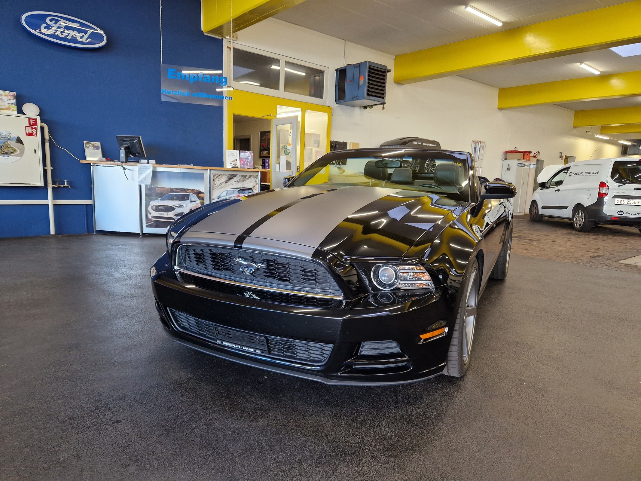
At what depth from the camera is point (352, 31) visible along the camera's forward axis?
812 centimetres

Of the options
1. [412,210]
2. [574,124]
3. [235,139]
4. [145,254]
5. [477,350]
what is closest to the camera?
[412,210]

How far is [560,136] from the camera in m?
16.5

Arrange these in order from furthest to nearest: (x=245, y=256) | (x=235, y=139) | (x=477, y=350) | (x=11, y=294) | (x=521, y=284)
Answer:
(x=235, y=139)
(x=521, y=284)
(x=11, y=294)
(x=477, y=350)
(x=245, y=256)

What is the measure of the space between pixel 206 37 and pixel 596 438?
741 cm

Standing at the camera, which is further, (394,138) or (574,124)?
(574,124)

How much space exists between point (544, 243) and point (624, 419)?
574 centimetres

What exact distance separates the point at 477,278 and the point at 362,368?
3.15ft

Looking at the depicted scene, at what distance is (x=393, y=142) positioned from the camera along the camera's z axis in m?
9.28

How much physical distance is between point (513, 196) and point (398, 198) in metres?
0.96

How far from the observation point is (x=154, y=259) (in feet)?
14.2

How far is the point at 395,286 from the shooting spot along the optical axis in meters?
1.44

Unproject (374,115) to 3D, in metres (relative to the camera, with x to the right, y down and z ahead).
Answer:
(1.31, -3.00, 9.45)

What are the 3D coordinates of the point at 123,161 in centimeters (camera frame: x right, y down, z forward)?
(-289, -117, 578)

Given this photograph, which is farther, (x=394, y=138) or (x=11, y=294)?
(x=394, y=138)

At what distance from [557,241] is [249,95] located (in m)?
6.21

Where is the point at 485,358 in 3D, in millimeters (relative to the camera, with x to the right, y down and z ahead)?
(897, 642, 2131)

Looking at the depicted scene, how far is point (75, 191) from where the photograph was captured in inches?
235

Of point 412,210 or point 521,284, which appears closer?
point 412,210

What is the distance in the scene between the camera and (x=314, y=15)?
24.0 feet

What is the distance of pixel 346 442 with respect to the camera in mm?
1414

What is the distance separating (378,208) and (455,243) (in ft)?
1.29

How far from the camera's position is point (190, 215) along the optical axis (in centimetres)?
200
